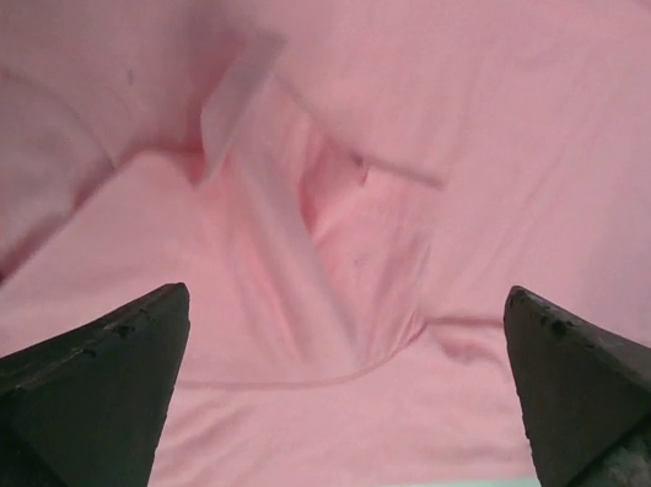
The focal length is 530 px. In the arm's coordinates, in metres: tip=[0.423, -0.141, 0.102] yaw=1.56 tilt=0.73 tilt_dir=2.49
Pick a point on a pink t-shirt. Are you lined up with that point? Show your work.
Pink t-shirt: at (378, 174)
Where the gripper would land if lowered straight down: (243, 214)
Gap right in the image ≈ 0.065 m
Gap up in the image ≈ 0.012 m
Image right, in the arm's axes = (cos(yaw), sin(yaw)) = (cos(1.56), sin(1.56)) = (0.011, 1.000)
Image up, in the arm's axes = (-sin(yaw), cos(yaw)) = (-1.000, 0.011)
Move = gap right × image right + gap up × image up = 0.065 × (0.011, 1.000) + 0.012 × (-1.000, 0.011) = (-0.011, 0.065) m
New position = tip + move = (0.423, -0.141) + (-0.011, 0.065) = (0.412, -0.076) m
Distance to move = √((-0.011)² + 0.065²) = 0.066 m
Lined up (within 0.02 m)? 0.066 ≥ 0.02, so no
